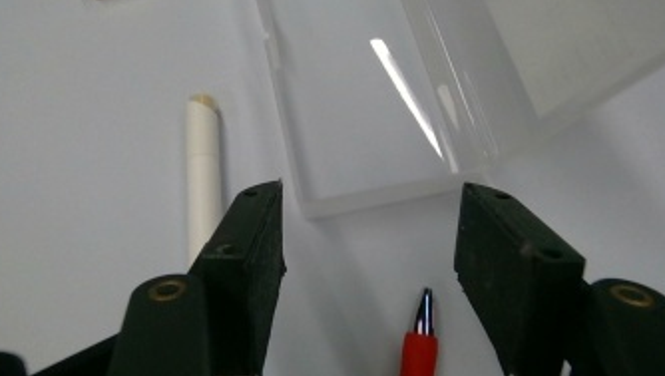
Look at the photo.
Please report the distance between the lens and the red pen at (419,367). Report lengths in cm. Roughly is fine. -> 14 cm
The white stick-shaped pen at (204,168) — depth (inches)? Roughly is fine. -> 6 in
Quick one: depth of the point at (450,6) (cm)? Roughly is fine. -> 21 cm
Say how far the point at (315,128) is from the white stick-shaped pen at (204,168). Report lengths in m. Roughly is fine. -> 0.05 m
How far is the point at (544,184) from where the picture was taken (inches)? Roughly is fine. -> 7 in
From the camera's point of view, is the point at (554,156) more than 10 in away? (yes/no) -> no
